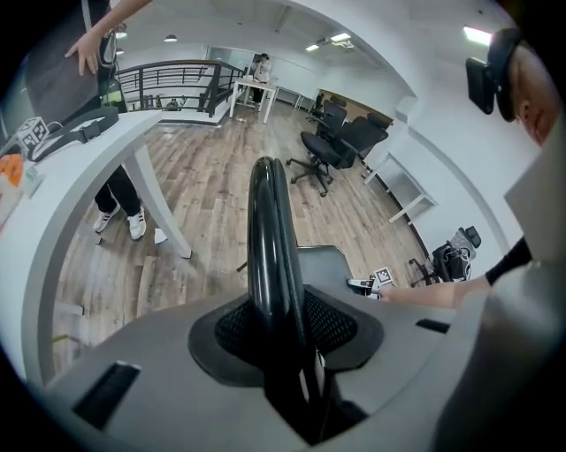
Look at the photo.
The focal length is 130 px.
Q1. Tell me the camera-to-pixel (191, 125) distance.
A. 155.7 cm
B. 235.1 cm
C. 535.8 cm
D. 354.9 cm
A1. A. 155.7 cm

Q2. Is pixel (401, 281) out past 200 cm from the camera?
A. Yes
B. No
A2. B. No

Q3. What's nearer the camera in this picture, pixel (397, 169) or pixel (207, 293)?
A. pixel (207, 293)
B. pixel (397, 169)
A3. A. pixel (207, 293)

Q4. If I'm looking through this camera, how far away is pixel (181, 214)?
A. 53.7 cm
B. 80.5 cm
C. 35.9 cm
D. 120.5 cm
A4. B. 80.5 cm

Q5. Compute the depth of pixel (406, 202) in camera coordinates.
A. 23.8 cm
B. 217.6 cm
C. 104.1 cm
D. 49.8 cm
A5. B. 217.6 cm

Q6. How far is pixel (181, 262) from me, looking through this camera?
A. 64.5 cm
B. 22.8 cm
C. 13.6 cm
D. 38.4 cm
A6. A. 64.5 cm

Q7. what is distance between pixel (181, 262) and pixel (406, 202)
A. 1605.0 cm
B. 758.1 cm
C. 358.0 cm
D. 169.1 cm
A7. C. 358.0 cm

